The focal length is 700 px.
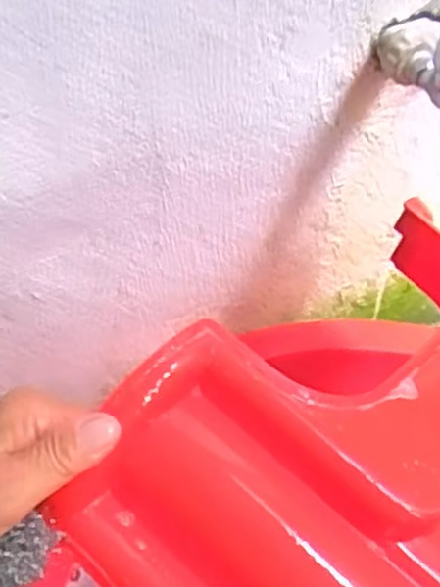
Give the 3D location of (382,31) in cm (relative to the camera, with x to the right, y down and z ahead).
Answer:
(11.1, -18.0, 49.7)

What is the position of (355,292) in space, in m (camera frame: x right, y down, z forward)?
(0.143, 0.000, 0.761)

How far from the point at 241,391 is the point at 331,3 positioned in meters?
0.28

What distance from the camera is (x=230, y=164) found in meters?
0.54

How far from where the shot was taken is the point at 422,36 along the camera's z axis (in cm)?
48.2

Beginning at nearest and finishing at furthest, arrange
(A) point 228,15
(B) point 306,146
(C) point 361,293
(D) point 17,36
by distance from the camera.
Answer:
(D) point 17,36 < (A) point 228,15 < (B) point 306,146 < (C) point 361,293

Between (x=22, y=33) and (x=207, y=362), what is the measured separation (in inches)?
8.42

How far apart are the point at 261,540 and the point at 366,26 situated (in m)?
0.35

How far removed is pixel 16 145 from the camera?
0.45 m

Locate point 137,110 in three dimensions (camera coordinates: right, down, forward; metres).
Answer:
(-0.055, -0.122, 0.464)

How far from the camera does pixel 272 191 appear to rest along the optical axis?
57.9 centimetres

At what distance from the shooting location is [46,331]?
60.6 centimetres

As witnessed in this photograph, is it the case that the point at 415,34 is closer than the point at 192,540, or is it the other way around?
the point at 192,540

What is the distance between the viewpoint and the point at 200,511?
0.33 metres

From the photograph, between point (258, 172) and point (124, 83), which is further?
point (258, 172)

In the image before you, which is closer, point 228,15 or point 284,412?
point 284,412

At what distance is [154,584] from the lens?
32.4cm

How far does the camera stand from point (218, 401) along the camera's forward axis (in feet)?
1.10

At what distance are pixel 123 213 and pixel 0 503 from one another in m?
0.29

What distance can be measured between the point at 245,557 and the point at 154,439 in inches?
2.72

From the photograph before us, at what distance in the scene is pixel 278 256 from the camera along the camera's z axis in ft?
2.16

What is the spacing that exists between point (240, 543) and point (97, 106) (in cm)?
28.3

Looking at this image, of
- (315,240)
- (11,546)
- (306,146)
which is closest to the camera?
(11,546)
